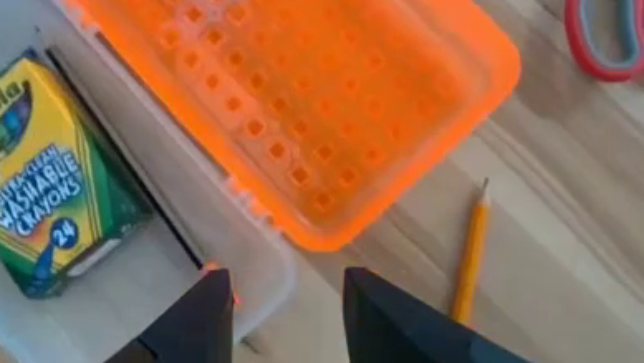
distance, fingertips to the yellow pencil = 19 cm
the yellow-green crayon pack left-right offset relative to the gripper = Left 11 cm
the yellow-green crayon pack along-axis offset from fingertips = 15 cm
